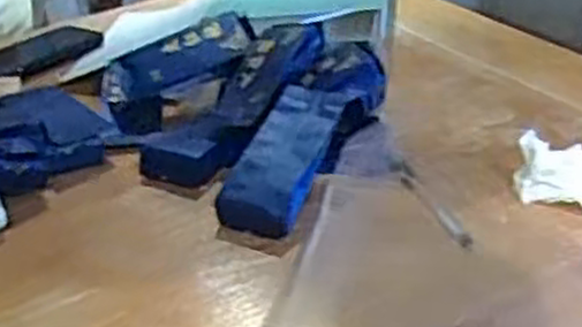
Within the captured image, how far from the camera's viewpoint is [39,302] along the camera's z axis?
0.607 metres

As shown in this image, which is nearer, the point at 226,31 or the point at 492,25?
the point at 226,31

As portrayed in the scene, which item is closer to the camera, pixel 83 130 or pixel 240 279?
pixel 240 279

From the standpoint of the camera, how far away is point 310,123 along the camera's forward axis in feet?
2.312

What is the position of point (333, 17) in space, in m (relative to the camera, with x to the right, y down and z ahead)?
(0.045, -0.152, 0.931)

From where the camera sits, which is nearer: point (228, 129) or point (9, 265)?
point (9, 265)

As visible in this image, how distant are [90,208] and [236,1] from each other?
380 mm

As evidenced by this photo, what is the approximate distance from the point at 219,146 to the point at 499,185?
0.229 meters

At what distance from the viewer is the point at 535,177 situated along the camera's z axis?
2.211 feet

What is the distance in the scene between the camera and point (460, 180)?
72.7 centimetres

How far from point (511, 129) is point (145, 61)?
34.0 cm

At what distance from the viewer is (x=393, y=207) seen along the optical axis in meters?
0.685

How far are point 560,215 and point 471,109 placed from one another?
0.188 m

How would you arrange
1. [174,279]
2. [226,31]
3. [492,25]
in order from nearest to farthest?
[174,279] < [226,31] < [492,25]

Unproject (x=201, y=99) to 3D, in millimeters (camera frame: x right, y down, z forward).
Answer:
(-85, -60, 839)

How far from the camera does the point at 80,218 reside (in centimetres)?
70.3

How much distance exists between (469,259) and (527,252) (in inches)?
1.83

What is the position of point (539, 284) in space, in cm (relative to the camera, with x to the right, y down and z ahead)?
(18.0, 8.8, 64.5)

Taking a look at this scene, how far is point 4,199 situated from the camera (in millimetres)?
705

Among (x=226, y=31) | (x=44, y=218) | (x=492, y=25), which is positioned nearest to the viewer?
(x=44, y=218)

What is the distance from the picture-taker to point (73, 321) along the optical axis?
0.590 metres

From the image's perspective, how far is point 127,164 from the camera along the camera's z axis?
783mm

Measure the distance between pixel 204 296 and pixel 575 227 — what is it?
28.1cm
